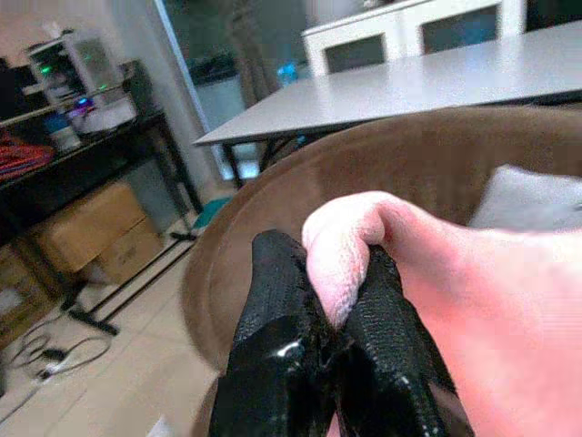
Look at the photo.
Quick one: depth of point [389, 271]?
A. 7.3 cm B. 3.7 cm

A.

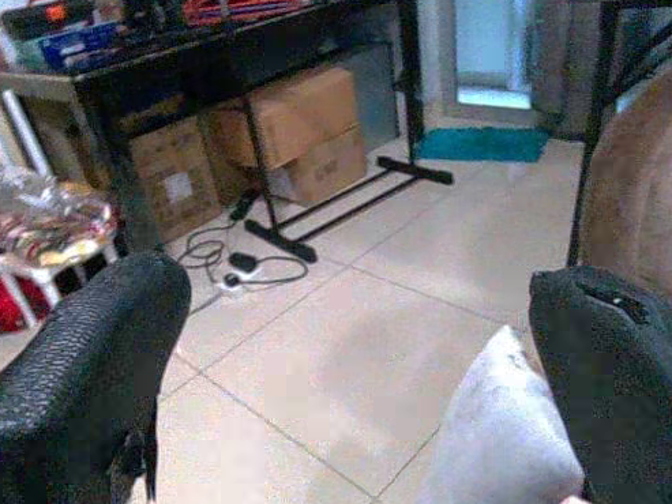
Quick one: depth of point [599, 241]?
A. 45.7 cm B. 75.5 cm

B.

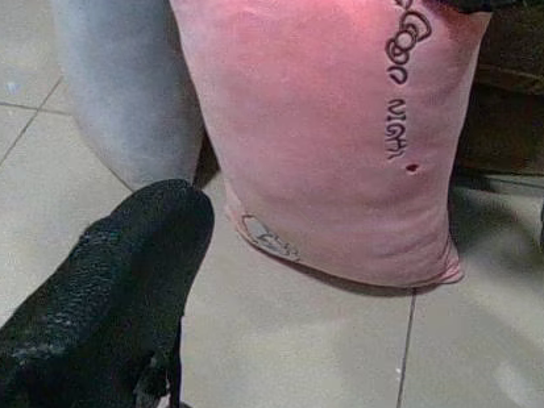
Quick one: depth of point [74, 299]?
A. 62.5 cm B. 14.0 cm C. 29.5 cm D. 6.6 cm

D.

